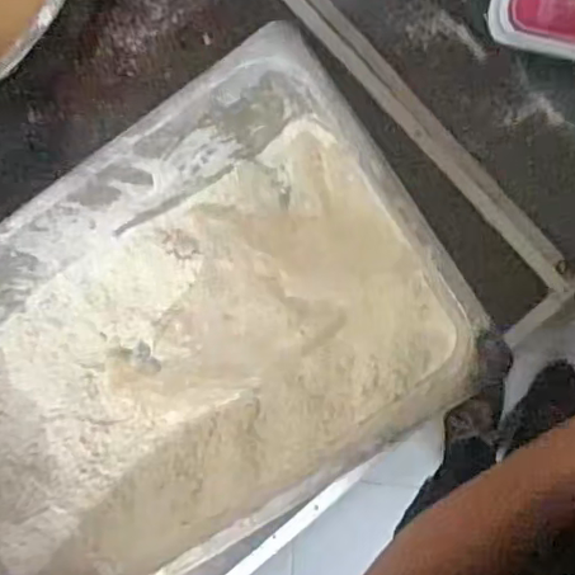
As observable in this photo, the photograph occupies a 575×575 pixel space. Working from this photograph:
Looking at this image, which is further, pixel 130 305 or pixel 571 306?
pixel 130 305

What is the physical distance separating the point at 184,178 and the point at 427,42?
26.2cm

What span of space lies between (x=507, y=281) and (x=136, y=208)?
35.6cm

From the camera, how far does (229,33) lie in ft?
2.515

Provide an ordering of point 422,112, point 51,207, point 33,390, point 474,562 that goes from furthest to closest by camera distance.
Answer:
point 33,390
point 422,112
point 51,207
point 474,562

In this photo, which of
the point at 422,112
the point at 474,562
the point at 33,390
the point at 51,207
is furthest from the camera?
the point at 33,390

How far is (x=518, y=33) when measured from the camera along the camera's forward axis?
0.626m

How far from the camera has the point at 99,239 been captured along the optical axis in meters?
0.708

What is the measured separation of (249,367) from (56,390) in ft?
0.711

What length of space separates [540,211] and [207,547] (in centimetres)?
42.3

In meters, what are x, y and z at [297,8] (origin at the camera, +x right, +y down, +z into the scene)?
(0.011, -0.271, 0.723)

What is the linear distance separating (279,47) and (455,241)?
9.44 inches

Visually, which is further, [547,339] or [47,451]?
[47,451]

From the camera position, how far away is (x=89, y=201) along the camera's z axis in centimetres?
65.0

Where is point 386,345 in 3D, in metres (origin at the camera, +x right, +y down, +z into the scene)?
(0.094, 0.056, 0.671)

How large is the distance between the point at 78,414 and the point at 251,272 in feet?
0.791

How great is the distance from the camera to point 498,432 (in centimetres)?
54.6

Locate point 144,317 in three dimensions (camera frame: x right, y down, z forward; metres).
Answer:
(-0.146, 0.033, 0.753)

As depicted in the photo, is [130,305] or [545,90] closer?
[545,90]

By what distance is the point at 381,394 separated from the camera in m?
0.656

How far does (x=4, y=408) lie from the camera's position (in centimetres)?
76.4

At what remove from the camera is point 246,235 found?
2.317 feet

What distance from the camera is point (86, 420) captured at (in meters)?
0.751
